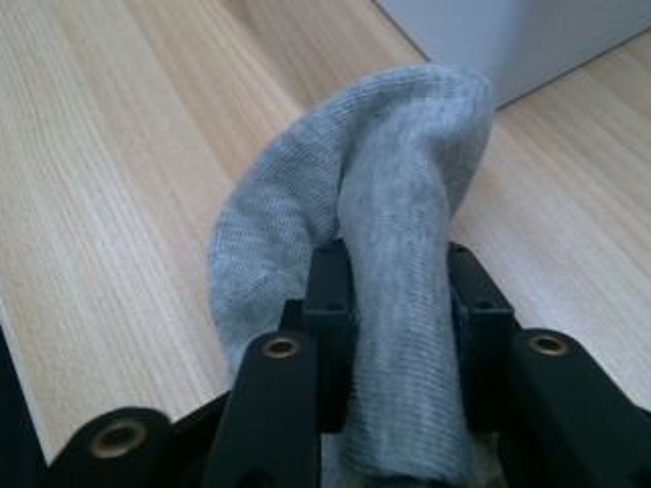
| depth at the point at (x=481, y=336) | 7cm. |
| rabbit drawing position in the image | Can't see any rabbit drawing. |
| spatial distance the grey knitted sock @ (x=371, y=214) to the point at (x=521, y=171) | 8cm. |
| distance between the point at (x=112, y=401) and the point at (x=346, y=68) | 14cm. |
